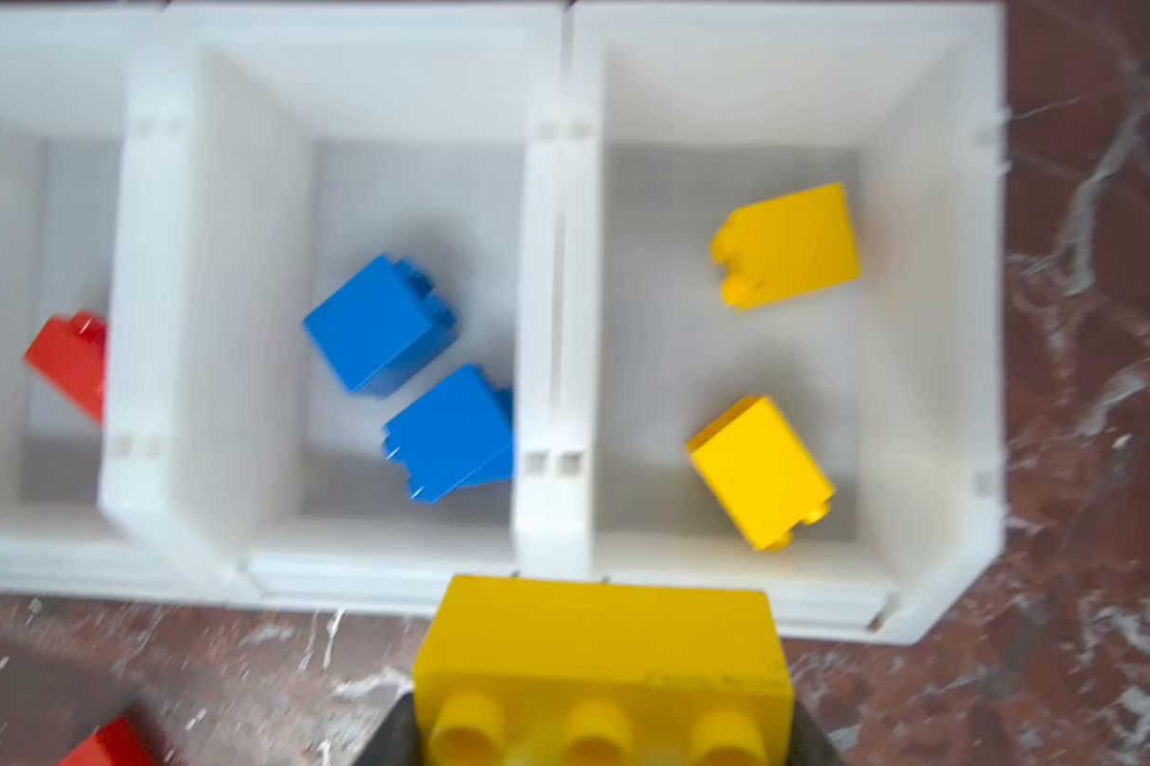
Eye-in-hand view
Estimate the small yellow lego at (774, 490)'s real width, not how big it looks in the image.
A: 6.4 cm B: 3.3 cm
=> B
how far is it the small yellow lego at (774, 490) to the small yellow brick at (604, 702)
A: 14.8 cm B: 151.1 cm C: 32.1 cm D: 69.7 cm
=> A
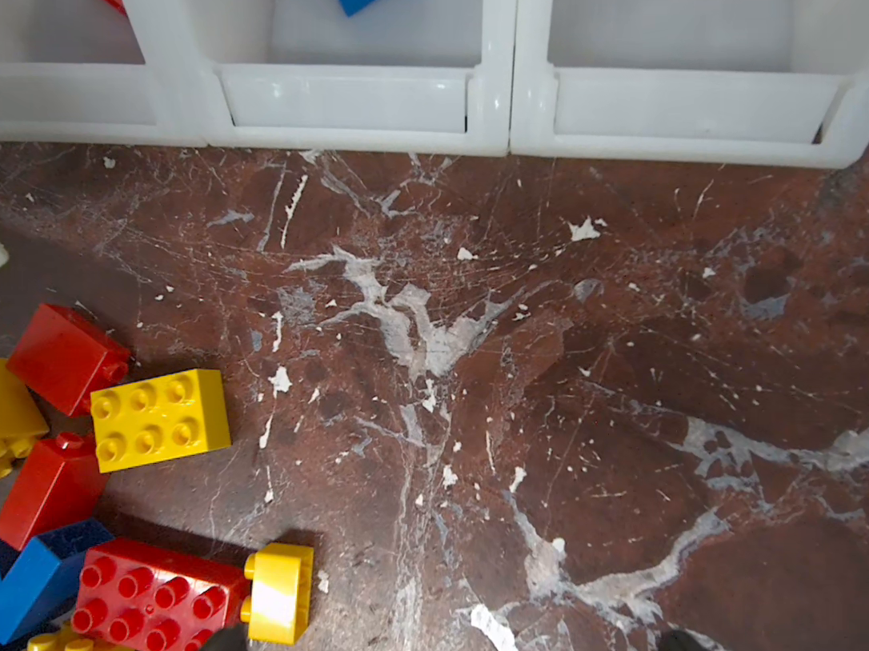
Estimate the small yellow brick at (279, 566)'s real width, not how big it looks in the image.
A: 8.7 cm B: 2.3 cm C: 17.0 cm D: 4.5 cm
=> B
